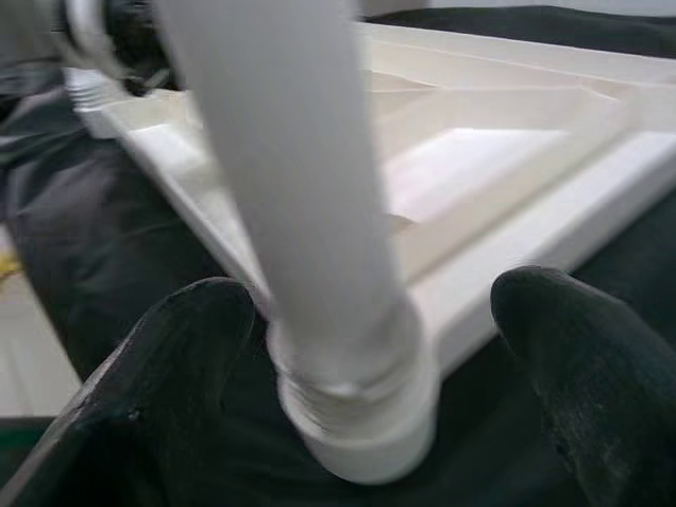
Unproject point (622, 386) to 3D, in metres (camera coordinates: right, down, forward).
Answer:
(0.041, 0.020, 0.062)

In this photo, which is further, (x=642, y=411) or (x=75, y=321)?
(x=75, y=321)

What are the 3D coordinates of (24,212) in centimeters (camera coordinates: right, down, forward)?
(-27.2, -3.0, 36.9)

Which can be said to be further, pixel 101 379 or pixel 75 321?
pixel 75 321

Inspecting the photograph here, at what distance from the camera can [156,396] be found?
6.1cm

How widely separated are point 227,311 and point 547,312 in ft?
0.206

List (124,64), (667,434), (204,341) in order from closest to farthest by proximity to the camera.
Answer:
(667,434) → (204,341) → (124,64)

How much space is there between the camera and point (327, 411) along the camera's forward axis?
12.4cm

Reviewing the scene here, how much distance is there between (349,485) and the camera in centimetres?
14.5

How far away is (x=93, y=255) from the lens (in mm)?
304

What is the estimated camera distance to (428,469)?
0.472ft

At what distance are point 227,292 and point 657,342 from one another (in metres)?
0.076

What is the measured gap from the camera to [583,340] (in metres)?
0.070

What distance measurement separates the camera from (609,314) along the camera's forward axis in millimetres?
70

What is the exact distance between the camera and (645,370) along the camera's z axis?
60 millimetres

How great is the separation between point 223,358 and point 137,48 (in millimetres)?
196

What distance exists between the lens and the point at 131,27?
21.2 centimetres

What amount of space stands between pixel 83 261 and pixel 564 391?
318mm

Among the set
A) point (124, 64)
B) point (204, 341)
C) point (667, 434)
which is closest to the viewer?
point (667, 434)

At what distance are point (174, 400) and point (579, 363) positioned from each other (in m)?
0.065

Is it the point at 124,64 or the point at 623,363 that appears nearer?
the point at 623,363

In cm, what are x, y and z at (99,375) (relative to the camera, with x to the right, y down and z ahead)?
(-3.6, 1.9, 6.4)
